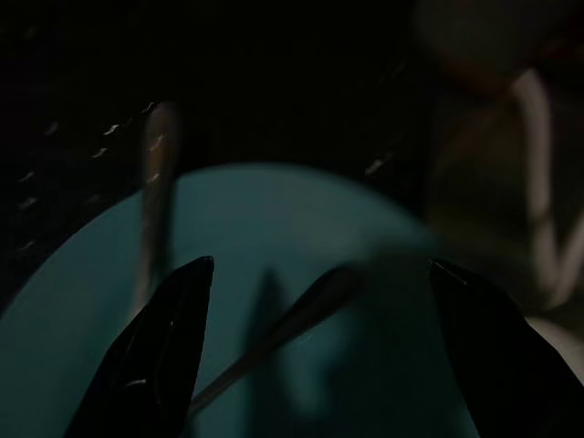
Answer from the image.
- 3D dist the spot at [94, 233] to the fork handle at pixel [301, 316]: 9 centimeters.
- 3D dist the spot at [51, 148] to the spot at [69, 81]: 5 centimeters.
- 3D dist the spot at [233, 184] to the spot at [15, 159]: 11 centimeters.
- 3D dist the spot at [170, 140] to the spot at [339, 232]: 10 centimeters.
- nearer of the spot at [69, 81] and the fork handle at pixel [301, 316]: The fork handle at pixel [301, 316].
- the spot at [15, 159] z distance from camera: 18 centimeters.
